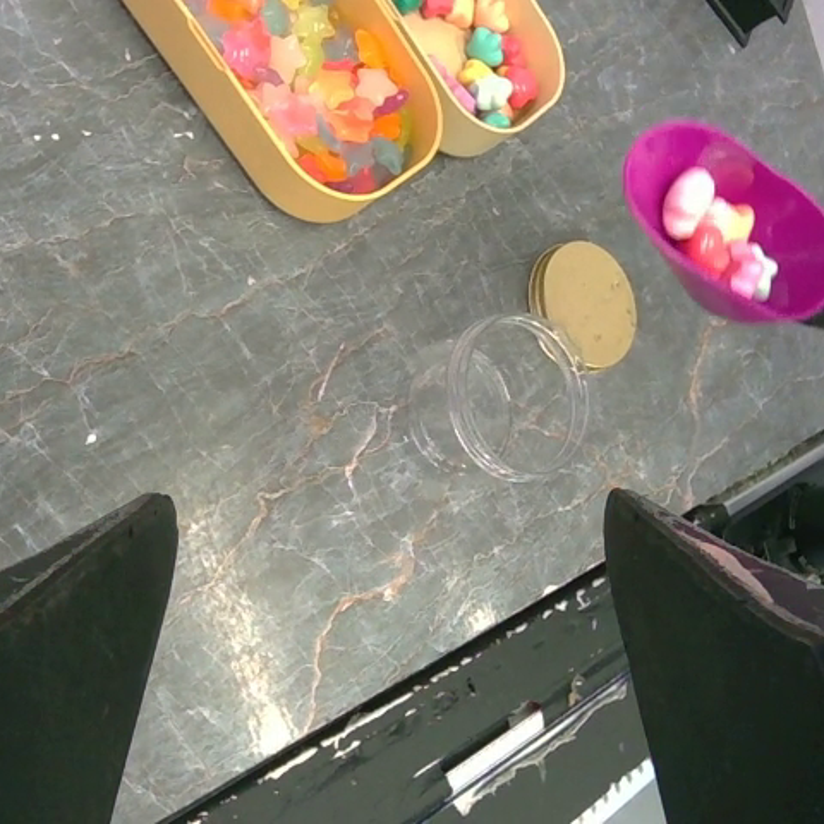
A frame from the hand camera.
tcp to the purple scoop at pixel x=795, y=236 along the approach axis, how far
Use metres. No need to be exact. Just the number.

0.17

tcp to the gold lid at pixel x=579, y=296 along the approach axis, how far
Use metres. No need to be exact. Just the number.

0.27

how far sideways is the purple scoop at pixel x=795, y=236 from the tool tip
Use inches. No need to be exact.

right by 7

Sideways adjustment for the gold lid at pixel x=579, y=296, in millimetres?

right by 118

